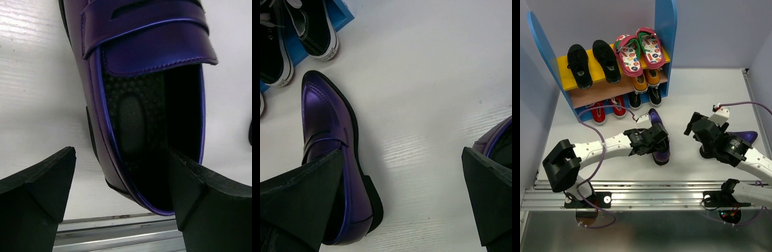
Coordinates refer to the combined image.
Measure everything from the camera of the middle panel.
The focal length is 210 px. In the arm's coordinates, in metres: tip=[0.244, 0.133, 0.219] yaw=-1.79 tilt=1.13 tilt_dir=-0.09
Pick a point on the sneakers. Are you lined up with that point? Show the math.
Sneakers: at (271, 47)
Spot straight below the gripper: (440, 166)
Gap right in the picture: about -0.308 m
Gap up in the picture: about 0.235 m
Picture right, in the arm's axes = (cos(yaw), sin(yaw)) = (cos(-1.79), sin(-1.79)) = (-0.217, -0.976)
Picture up, in the arm's axes = (-sin(yaw), cos(yaw)) = (0.976, -0.217)
Move = gap right * picture right + gap up * picture up = -0.308 * (-0.217, -0.976) + 0.235 * (0.976, -0.217) = (0.296, 0.250) m
Goal = tip + move = (0.244, 0.133) + (0.296, 0.250) = (0.540, 0.383) m
Length of the move = sqrt(0.296^2 + 0.250^2) = 0.387 m
Lined up (within 0.02 m)? 0.387 >= 0.02, so no
